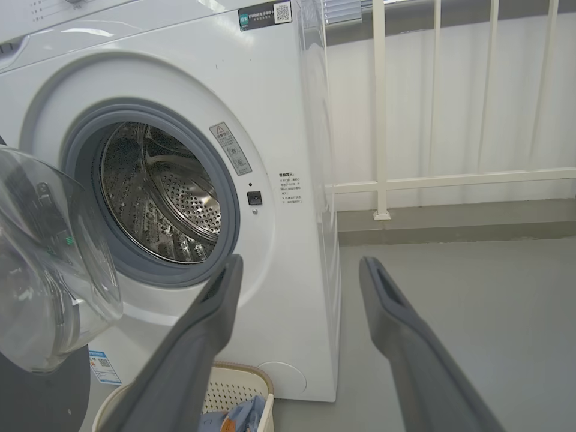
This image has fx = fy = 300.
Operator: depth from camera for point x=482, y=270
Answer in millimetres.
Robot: 936
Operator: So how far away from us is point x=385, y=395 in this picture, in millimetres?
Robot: 589
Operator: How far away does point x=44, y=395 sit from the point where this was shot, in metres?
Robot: 0.277
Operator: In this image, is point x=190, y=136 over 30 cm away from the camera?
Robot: yes
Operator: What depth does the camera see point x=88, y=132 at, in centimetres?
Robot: 45.7
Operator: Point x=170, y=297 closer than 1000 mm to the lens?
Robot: yes
